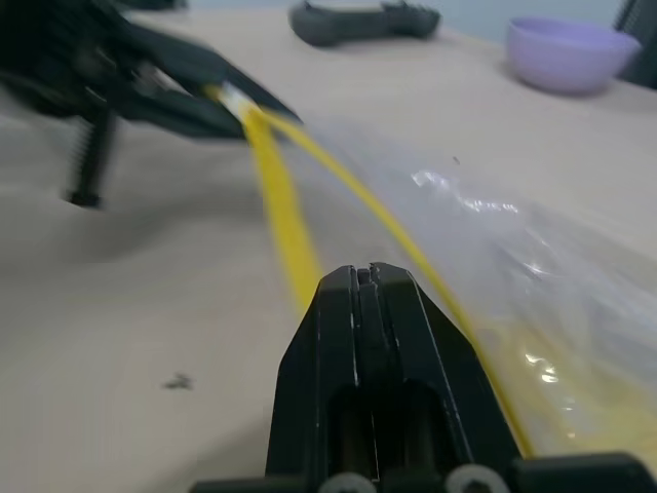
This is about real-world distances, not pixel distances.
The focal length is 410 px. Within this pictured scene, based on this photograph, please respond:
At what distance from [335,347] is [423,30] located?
576mm

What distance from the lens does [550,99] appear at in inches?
15.76

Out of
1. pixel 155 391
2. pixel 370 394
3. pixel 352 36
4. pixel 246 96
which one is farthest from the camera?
pixel 352 36

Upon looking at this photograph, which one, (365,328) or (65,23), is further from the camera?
(65,23)

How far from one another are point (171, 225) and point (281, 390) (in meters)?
0.147

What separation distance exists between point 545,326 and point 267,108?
5.88 inches

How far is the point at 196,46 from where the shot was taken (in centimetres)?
17.1

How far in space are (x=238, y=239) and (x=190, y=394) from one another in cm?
7.6

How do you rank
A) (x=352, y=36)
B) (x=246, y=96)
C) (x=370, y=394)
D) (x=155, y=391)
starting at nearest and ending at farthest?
(x=370, y=394)
(x=155, y=391)
(x=246, y=96)
(x=352, y=36)

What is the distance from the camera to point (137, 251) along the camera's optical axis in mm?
179

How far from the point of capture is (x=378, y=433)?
0.061 m

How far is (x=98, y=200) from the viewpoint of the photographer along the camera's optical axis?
173mm

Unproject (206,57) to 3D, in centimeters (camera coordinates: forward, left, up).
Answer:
(17.1, 4.9, 7.9)

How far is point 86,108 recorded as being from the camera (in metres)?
0.164

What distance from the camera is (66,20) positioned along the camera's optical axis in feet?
0.492

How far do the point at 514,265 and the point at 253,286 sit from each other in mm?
121

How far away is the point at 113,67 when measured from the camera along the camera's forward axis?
16.5 cm

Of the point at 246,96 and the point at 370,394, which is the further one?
the point at 246,96

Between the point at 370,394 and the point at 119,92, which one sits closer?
the point at 370,394

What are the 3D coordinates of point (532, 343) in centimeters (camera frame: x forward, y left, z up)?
(16.1, -8.3, -3.9)

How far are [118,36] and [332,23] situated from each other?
1.183 ft

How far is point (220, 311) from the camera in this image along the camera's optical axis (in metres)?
0.161

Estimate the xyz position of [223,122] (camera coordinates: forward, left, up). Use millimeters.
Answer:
(176, 43, 53)
